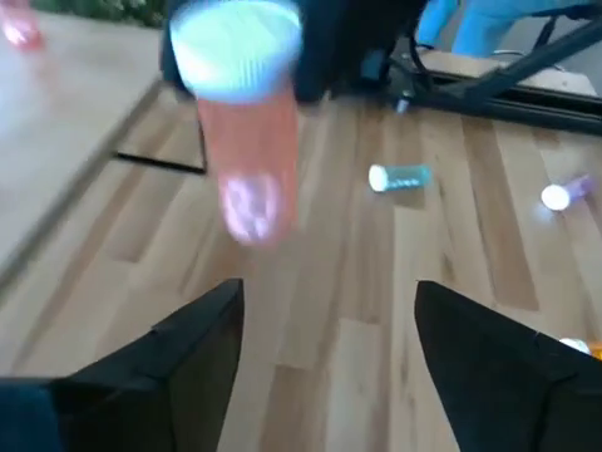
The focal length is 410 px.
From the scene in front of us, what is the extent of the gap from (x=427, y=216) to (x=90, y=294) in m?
0.327

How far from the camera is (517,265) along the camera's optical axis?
393mm

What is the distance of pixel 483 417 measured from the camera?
7.5 cm

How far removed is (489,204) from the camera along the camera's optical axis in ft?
1.467

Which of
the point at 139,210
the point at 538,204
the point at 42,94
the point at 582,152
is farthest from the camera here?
the point at 582,152

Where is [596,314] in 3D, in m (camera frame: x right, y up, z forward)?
(0.267, -0.080, 0.363)

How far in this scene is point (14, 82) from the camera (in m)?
0.270

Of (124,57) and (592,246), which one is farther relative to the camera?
(592,246)

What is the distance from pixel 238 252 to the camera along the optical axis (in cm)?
37.5

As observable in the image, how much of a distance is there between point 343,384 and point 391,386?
3.8 cm

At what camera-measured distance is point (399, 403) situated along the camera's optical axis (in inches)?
11.75

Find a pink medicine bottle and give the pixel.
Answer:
(250, 138)

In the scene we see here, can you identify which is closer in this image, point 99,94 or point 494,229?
point 99,94

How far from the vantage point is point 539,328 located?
1.144ft

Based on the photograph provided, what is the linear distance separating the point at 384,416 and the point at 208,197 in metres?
0.260

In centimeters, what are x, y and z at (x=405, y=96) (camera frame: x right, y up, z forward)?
(13.9, 17.3, 54.2)

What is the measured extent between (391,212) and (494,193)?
131 millimetres

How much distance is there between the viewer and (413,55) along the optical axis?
55.0cm
